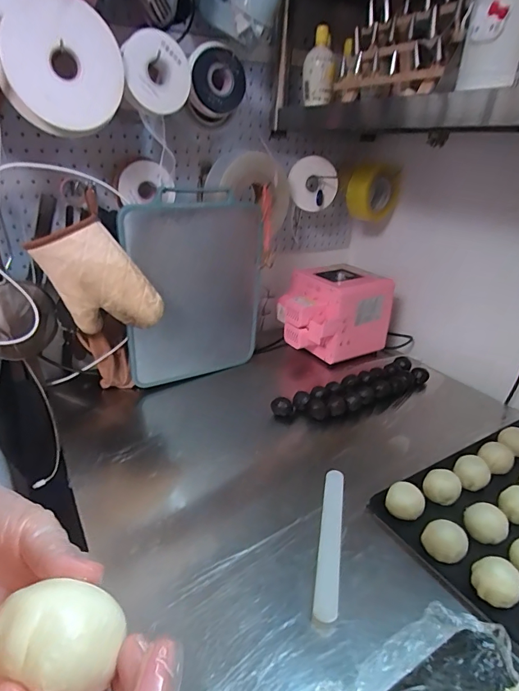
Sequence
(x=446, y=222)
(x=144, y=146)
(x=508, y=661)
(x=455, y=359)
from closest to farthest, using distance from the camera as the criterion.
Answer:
(x=508, y=661) < (x=144, y=146) < (x=446, y=222) < (x=455, y=359)

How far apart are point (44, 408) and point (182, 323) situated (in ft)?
1.08

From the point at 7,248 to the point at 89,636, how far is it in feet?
2.69

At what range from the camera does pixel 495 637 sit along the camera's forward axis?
0.40 m

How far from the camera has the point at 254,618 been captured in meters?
0.43

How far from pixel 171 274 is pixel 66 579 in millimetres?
697

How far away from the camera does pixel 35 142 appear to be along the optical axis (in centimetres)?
78.0

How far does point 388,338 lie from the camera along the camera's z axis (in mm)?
1118

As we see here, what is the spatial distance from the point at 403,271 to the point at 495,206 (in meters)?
0.26

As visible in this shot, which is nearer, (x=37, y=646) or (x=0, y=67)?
(x=37, y=646)

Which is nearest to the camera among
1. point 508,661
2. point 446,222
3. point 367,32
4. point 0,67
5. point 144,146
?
point 508,661

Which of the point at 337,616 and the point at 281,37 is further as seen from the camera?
the point at 281,37

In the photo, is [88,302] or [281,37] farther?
[281,37]

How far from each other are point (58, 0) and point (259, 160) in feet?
1.27

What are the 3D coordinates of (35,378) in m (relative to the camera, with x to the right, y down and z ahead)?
(-0.447, 0.067, 0.823)

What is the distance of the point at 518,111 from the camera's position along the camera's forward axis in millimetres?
497

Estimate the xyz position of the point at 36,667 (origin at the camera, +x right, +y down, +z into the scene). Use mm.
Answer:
(-75, 109, 132)

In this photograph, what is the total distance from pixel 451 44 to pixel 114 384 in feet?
2.61

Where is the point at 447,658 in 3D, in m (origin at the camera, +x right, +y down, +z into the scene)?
(0.184, 0.305, 0.380)

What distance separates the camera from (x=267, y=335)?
1.17m

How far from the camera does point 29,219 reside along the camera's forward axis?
79.7 cm

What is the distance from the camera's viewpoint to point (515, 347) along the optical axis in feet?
3.27

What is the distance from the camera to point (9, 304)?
2.393 feet
